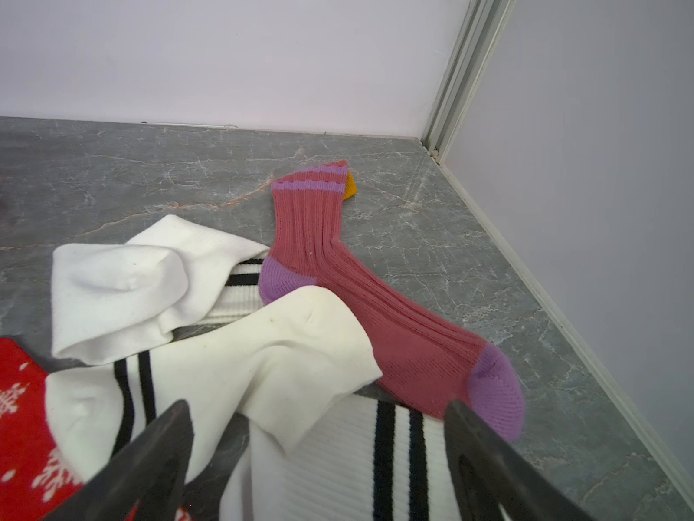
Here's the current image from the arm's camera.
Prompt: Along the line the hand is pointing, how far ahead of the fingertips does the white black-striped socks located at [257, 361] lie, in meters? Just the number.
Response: 0.061

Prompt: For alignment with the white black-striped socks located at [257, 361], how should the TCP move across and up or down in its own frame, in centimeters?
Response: left: 3.4 and down: 3.8

